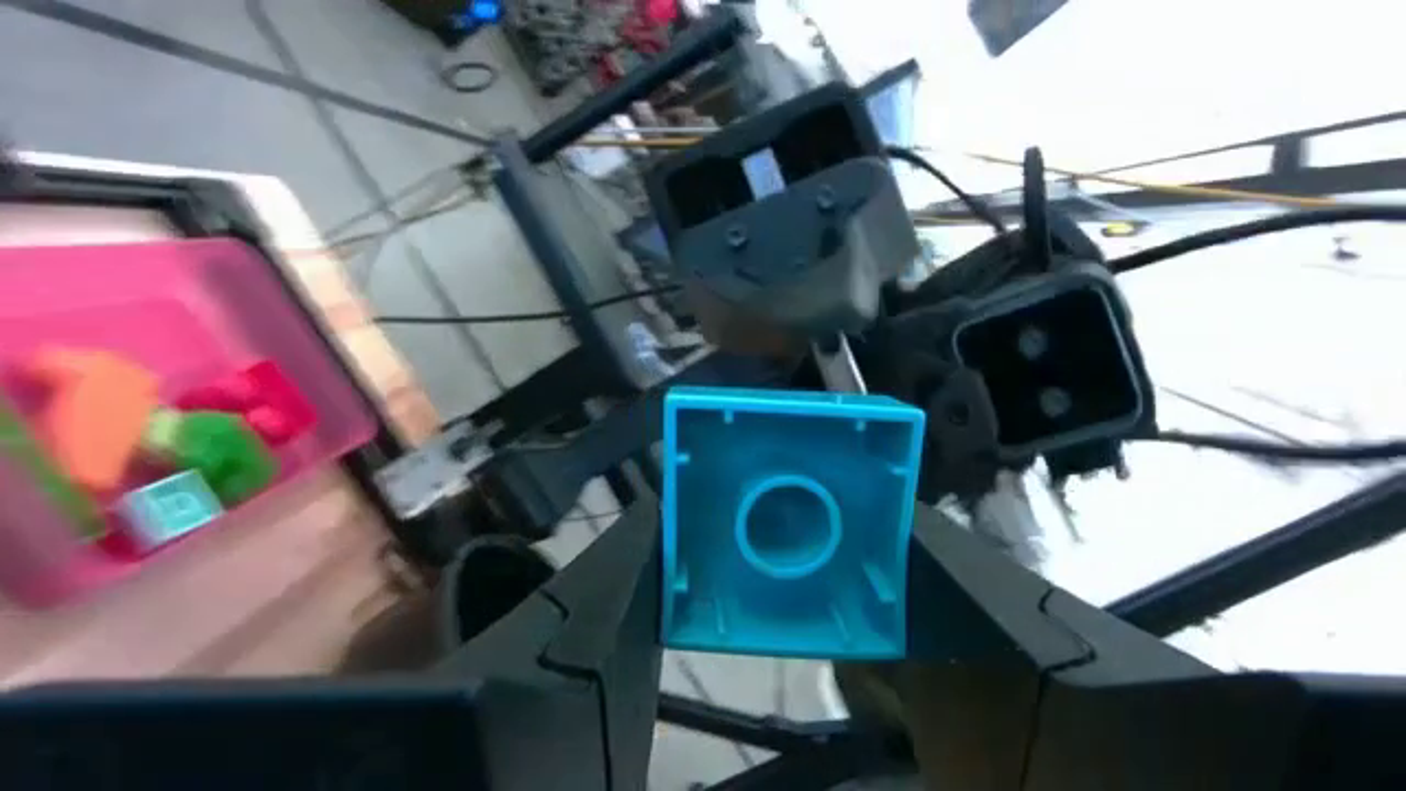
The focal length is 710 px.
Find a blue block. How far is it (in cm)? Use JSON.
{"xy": [791, 524], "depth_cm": 9.8}
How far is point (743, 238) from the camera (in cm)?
17.9
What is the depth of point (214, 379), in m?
0.544
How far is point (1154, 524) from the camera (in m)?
3.247
